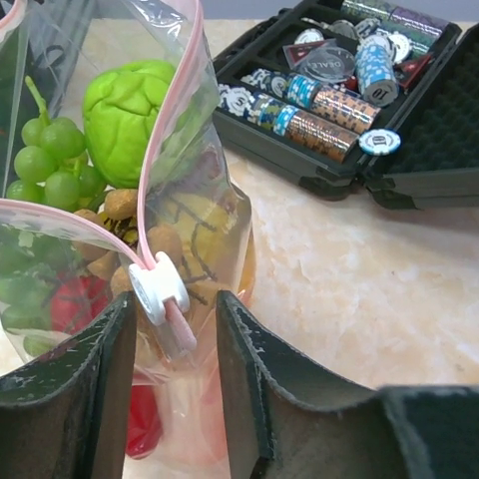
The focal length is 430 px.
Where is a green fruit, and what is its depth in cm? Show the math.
Location: (62, 139)
Endpoints: (49, 125), (75, 156)
Apparent span = sqrt((75 - 49)^2 + (156 - 125)^2) = 40 px
Physical span ≈ 2.1 cm
Distance = focal length * physical span / apparent span = 430 * 2.1 / 40 = 22.6 cm
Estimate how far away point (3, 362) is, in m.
0.390
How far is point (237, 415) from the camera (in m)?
0.093
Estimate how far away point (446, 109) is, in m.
0.465
